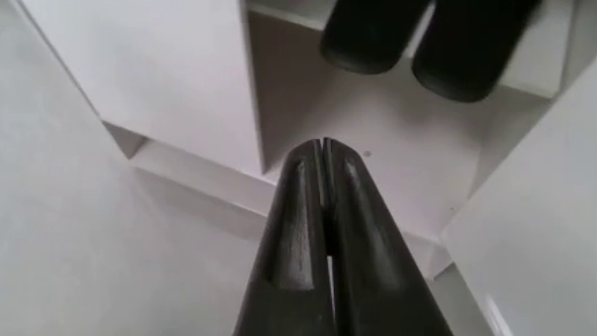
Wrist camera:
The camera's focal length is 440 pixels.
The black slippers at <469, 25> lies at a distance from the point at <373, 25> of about 4 inches.
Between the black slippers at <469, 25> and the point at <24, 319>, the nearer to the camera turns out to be the black slippers at <469, 25>.
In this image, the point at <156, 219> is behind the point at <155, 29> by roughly 15 inches.
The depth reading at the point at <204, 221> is 32 inches.
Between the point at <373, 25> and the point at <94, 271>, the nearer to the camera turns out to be the point at <373, 25>.
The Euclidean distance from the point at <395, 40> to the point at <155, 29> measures 10 inches.
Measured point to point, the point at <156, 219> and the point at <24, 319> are 11 inches apart.
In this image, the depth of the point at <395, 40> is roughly 17 inches.
